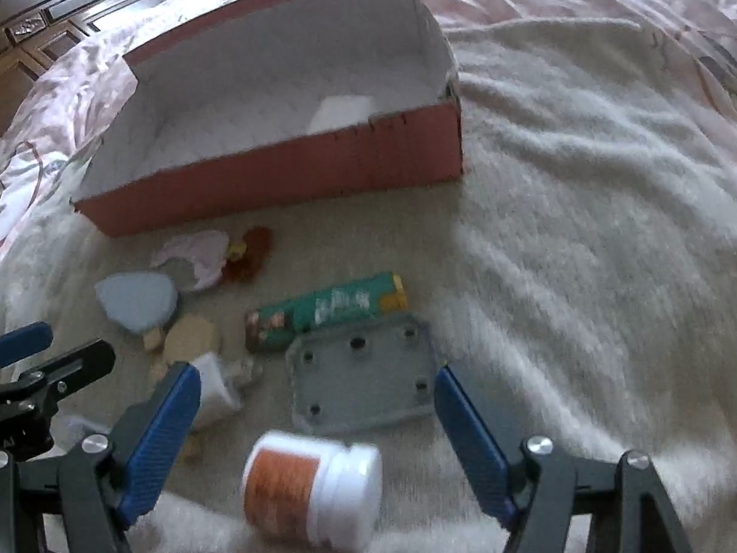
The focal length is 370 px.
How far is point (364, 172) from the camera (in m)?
0.20
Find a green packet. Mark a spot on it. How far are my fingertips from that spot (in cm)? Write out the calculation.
Where the fingertips would meet: pixel (318, 372), depth: about 12.9 cm
Green packet: pixel (325, 310), depth: about 16.9 cm
Forward = object depth - fingertip depth = 16.9 - 12.9 = 4.0 cm
Right of the fingertips: about 0.4 cm
Down from the fingertips: about -1.8 cm
Total distance = sqrt(forward^2 + right^2 + down^2) = sqrt(4.0^2 + 0.4^2 + (-1.8)^2) = 4.4 cm
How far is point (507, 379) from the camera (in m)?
0.13
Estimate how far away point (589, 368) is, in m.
0.12
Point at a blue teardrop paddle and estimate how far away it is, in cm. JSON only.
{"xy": [139, 301], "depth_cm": 21.0}
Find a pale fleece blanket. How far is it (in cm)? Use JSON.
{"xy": [606, 249], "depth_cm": 14.2}
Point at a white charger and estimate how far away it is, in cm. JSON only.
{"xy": [218, 389], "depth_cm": 15.1}
